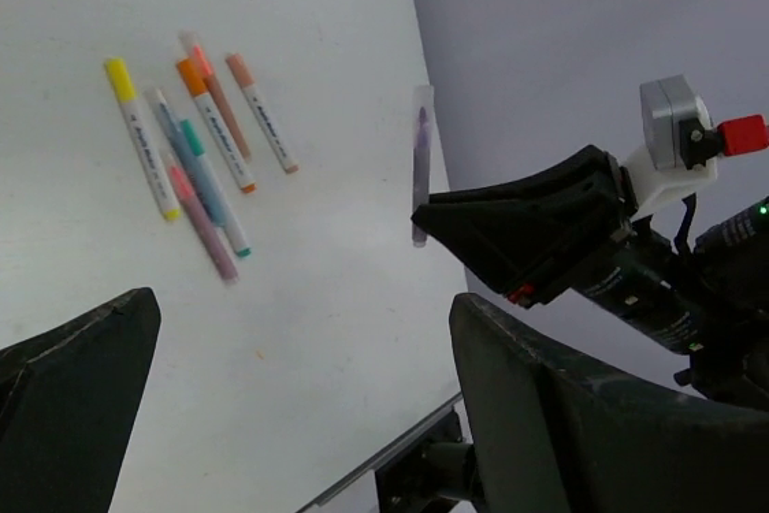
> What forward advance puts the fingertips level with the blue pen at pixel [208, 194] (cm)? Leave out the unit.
22.3
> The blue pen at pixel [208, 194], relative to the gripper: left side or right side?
left
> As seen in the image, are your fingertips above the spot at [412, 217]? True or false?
false
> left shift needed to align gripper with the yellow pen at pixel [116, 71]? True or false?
true
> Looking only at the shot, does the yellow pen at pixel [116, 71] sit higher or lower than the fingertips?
higher
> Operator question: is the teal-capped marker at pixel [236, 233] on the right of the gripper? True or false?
false
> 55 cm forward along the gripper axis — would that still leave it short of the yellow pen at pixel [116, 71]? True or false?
false
